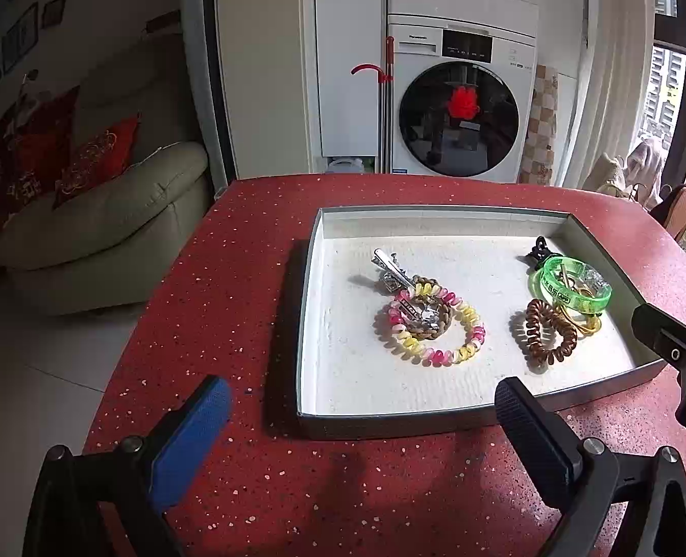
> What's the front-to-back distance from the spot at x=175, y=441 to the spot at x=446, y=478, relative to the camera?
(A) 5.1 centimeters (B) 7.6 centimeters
B
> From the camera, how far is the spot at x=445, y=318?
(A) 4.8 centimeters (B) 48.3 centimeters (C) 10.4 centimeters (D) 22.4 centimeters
D
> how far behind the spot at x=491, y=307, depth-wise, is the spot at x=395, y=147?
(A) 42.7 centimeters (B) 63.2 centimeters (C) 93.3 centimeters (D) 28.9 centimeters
C
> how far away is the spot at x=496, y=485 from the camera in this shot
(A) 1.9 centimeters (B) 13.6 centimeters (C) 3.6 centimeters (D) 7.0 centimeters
B
